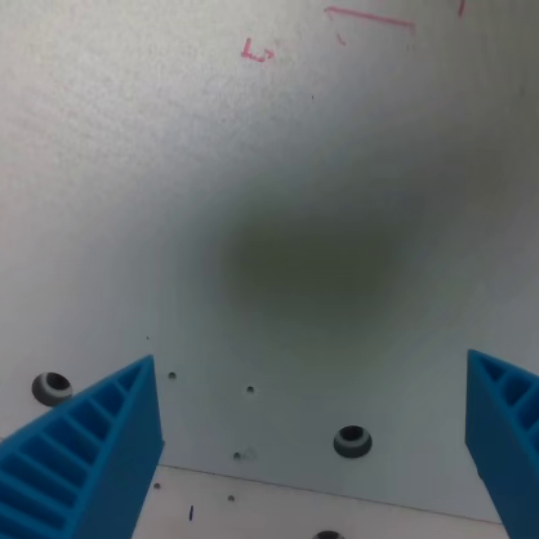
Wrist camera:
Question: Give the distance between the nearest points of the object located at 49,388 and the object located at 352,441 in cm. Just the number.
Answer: 12.3

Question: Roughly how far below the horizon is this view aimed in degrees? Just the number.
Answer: 70

